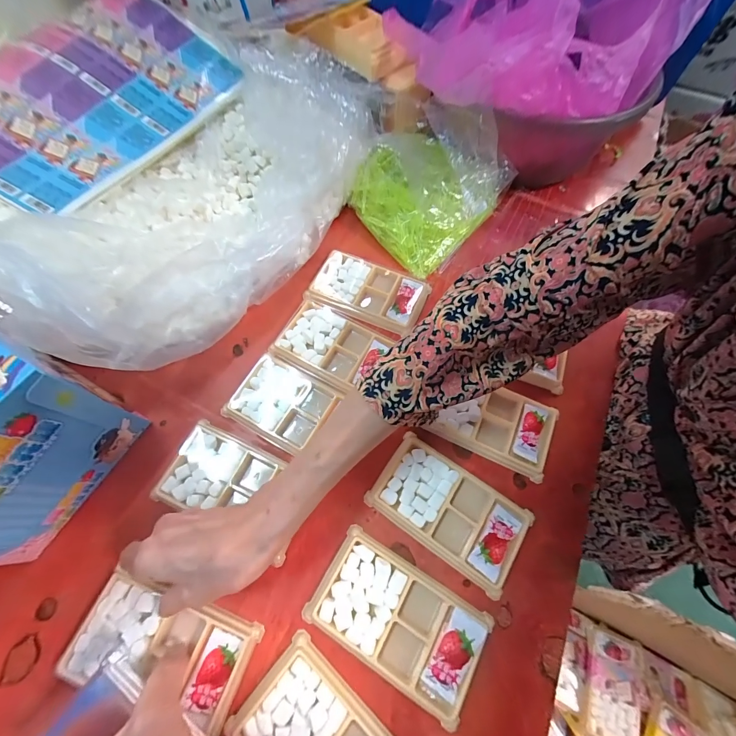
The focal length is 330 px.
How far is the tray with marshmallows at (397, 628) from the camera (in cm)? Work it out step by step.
Opposite edges: (325, 573), (473, 676)
True size ≈ 14.7 cm
Apparent size = √((473 − 325)² + (676 − 573)²) = 180 px
Depth = focal length × true size ÷ apparent size = 330 × 14.7 ÷ 180 = 26.9 cm
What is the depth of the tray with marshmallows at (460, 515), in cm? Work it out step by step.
Opposite edges: (381, 472), (513, 561)
True size ≈ 14.7 cm
Apparent size = √((513 − 381)² + (561 − 472)²) = 159 px
Depth = focal length × true size ÷ apparent size = 330 × 14.7 ÷ 159 = 30.5 cm
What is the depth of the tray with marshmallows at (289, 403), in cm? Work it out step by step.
Opposite edges: (243, 380), (319, 425)
True size ≈ 9.2 cm
Apparent size = √((319 − 243)² + (425 − 380)²) = 88 px
Depth = focal length × true size ÷ apparent size = 330 × 9.2 ÷ 88 = 34.5 cm
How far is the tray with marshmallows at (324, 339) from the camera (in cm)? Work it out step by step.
Opposite edges: (289, 321), (370, 365)
True size ≈ 10.4 cm
Apparent size = √((370 − 289)² + (365 − 321)²) = 92 px
Depth = focal length × true size ÷ apparent size = 330 × 10.4 ÷ 92 = 37.3 cm
